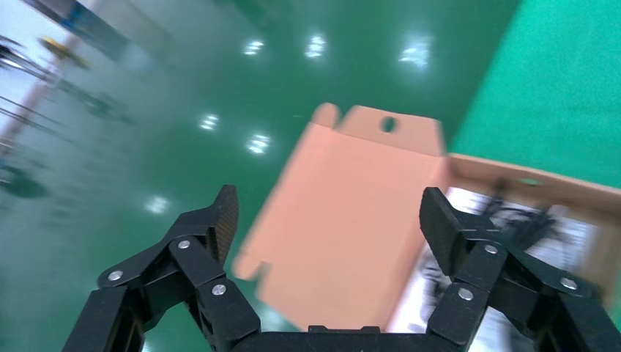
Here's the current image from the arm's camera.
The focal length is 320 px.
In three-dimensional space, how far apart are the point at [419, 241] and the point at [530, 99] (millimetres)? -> Around 223 millimetres, point to point.
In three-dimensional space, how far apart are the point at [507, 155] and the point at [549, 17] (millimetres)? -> Around 201 millimetres, point to point.
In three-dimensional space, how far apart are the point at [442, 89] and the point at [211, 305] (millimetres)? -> Around 467 millimetres, point to point.
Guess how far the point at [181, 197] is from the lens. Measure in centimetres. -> I'd estimate 72.1 centimetres.
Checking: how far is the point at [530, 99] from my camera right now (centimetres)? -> The depth is 39.1 centimetres.
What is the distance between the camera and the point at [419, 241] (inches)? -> Estimated at 15.7 inches.
